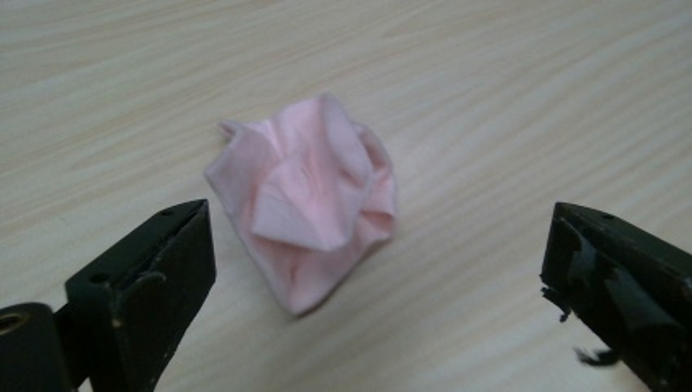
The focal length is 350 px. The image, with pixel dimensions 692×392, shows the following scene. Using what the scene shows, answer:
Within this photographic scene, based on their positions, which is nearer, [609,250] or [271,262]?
[609,250]

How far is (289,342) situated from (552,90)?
0.188 meters

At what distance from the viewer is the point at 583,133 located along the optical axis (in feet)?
0.605

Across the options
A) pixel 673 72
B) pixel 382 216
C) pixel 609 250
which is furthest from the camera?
pixel 673 72

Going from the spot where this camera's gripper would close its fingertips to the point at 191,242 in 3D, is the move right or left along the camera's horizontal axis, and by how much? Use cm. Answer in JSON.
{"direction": "left", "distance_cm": 4.6}

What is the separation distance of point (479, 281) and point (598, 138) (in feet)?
0.343

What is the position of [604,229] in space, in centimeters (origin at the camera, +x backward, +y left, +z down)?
(-7.4, -5.5, 0.7)

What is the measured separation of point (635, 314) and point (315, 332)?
0.358 ft

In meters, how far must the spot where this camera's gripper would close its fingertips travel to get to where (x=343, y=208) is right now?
0.027

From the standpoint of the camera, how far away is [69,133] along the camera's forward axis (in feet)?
0.575

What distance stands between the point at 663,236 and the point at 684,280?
0.461 ft

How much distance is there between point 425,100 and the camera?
0.620 feet

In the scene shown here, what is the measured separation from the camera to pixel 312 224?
0.442ft

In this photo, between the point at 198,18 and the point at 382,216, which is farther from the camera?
the point at 198,18

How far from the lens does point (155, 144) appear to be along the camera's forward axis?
0.174 meters

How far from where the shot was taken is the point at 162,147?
0.571 feet

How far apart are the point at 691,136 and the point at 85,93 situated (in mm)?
320

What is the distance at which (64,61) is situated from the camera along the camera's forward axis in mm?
191

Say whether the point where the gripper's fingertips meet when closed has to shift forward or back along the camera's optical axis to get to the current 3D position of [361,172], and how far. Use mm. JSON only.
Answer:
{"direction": "forward", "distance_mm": 20}

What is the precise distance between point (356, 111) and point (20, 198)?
16.4 cm

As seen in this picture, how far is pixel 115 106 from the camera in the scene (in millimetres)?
182

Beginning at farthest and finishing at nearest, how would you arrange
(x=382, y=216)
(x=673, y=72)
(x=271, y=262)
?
(x=673, y=72), (x=382, y=216), (x=271, y=262)

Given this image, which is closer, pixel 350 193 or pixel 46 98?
pixel 350 193

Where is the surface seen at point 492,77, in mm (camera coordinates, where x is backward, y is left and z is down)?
(-196, -82, -66)

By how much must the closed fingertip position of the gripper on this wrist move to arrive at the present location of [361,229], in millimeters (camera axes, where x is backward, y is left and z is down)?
(-43, 3, 8)

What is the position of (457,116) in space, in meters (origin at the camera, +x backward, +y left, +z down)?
(-0.186, -0.060, -0.041)

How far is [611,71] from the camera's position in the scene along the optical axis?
201 mm
